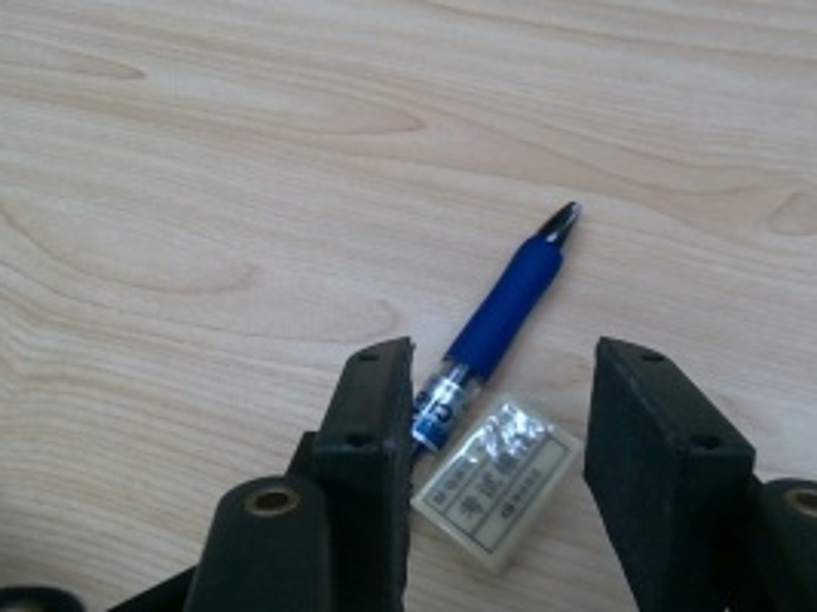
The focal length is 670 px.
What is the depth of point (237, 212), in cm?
18.9
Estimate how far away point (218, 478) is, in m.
0.156
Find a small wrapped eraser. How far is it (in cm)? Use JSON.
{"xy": [497, 488], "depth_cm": 13.6}
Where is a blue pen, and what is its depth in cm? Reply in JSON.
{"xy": [500, 304], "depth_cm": 15.7}
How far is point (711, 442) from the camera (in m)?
0.075
